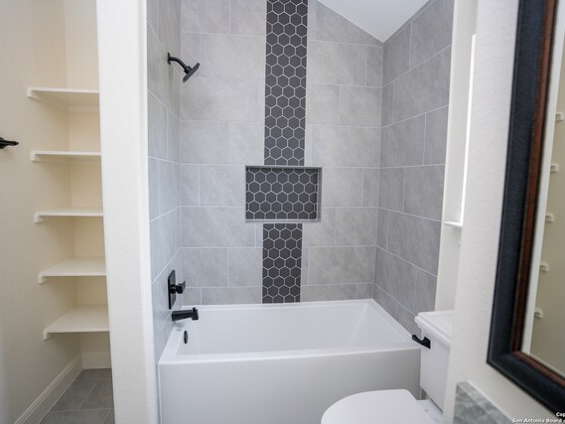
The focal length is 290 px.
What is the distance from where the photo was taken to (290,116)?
7.15 feet

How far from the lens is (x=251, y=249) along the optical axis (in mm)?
2232

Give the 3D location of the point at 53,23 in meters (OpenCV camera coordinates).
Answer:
(-1.50, -1.24, 1.90)

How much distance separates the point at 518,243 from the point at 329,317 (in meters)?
1.94

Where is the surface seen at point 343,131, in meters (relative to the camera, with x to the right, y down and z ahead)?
(0.46, -0.61, 2.23)

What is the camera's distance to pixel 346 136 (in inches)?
88.1

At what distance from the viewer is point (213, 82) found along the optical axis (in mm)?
2081

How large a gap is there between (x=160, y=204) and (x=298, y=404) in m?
1.28

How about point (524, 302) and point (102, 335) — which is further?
point (102, 335)

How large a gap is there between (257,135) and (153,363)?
1.56 m

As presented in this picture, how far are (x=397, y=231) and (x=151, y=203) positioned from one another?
5.11 feet

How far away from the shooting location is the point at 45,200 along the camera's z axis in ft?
6.04

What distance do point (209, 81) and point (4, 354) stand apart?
1.99 metres

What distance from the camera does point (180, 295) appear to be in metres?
2.08

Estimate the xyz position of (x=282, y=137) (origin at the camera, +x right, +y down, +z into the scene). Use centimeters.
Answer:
(0, -56, 218)

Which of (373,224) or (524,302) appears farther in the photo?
(373,224)

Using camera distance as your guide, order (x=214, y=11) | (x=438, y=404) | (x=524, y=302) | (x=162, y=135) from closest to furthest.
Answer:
(x=524, y=302) → (x=438, y=404) → (x=162, y=135) → (x=214, y=11)

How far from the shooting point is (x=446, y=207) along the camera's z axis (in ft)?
4.57

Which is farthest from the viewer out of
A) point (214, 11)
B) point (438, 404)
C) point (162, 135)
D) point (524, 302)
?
point (214, 11)

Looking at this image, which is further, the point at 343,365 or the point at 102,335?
the point at 102,335

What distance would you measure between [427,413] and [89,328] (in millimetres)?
1985

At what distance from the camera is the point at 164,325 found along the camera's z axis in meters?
1.58

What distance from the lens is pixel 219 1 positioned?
2043 millimetres
